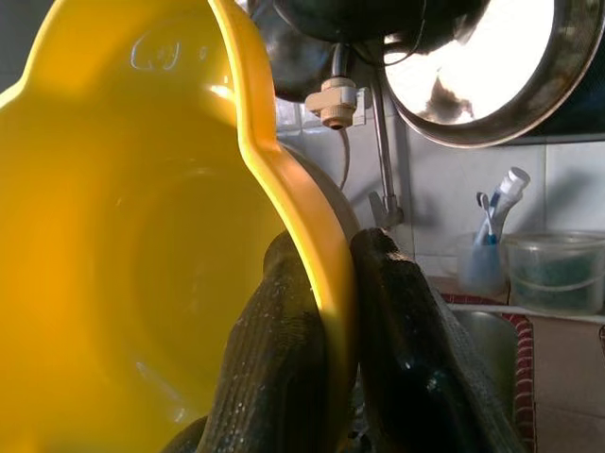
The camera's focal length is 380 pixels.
[INFO] the steel pan seen at x=473, y=66 ↔ the cup seen at x=493, y=237 distance: 0.228 m.
[INFO] depth at the steel pan seen at x=473, y=66: 0.466 m.
[INFO] nearest pick (pixel x=423, y=303, the cup seen at x=493, y=237): Pixel x=423, y=303.
[INFO] depth reading for pixel x=91, y=362: 0.145 m.
